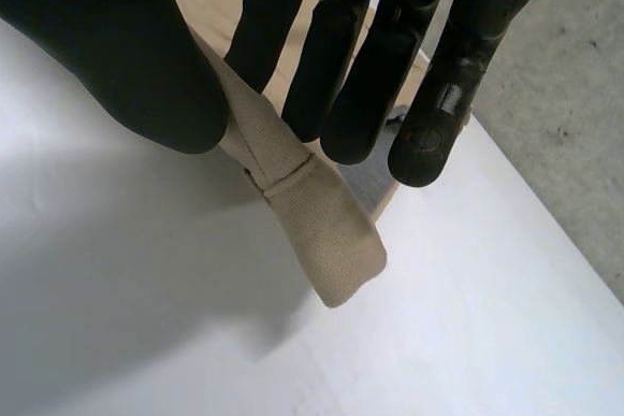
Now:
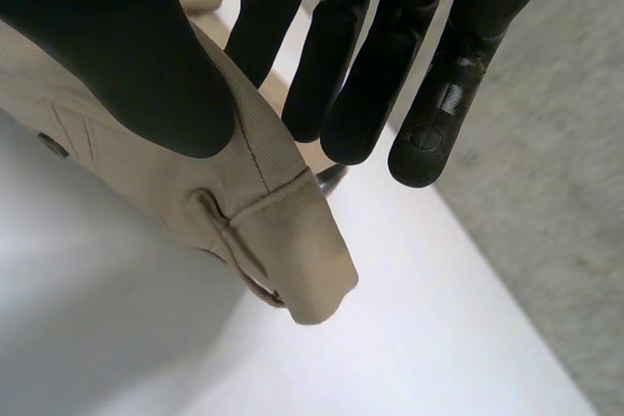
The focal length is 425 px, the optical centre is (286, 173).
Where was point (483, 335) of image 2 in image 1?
[596, 332]
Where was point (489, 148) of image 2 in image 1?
[584, 124]
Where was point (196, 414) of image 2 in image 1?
[332, 396]
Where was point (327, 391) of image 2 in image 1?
[464, 380]
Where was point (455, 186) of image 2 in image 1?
[542, 167]
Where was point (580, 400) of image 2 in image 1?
out of view
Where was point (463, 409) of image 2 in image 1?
[600, 415]
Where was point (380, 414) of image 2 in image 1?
[522, 413]
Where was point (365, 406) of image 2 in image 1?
[506, 402]
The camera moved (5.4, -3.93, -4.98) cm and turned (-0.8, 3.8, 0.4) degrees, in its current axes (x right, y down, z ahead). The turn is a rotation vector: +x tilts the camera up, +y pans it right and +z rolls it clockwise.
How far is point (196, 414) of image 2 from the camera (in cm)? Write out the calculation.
Match in image 1: (332, 396)
Lens distortion: small
Without the rotation = (332, 396) rotated by (0.8, -3.8, -0.4) degrees = (305, 387)
Shift in x = 305 − 196 = 109 px
Pixels from centre = 305 − 286 = 19 px
Depth = (focal length × move right − pixels from centre × move ahead) / shift = (425 × 5.4 − 19 × (-4.98)) / 109 = (2295 − (-94.62)) / 109 = 2389.62 / 109 = 21.9 cm
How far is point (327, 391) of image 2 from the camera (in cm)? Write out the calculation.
Match in image 1: (464, 380)
Lens distortion: small
Without the rotation = (464, 380) rotated by (0.8, -3.8, -0.4) degrees = (432, 367)
Shift in x = 432 − 327 = 105 px
Pixels from centre = 432 − 286 = 146 px
Depth = (focal length × move right − pixels from centre × move ahead) / shift = (425 × 5.4 − 146 × (-4.98)) / 105 = (2295 − (-727.08)) / 105 = 3022.08 / 105 = 28.8 cm
